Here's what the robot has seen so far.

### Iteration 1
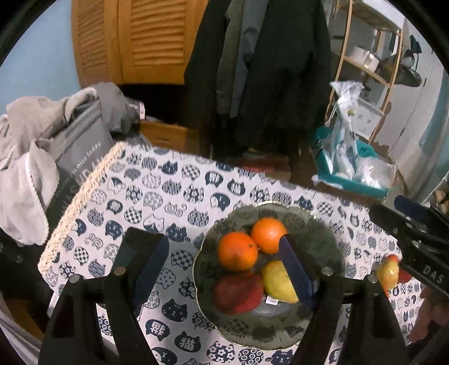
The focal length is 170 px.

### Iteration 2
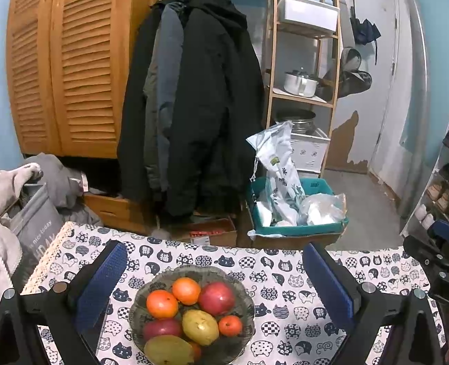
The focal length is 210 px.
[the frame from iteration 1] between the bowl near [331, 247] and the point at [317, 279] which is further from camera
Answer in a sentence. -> I think the bowl near [331, 247].
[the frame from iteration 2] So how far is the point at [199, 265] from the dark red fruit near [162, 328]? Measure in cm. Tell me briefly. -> Approximately 19.4 centimetres.
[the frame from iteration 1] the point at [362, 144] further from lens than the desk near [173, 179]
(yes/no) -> yes
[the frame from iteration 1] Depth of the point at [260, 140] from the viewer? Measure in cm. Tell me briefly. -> Around 54.5 centimetres.
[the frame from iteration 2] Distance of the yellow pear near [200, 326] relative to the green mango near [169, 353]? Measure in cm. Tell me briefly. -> About 8.4 centimetres.
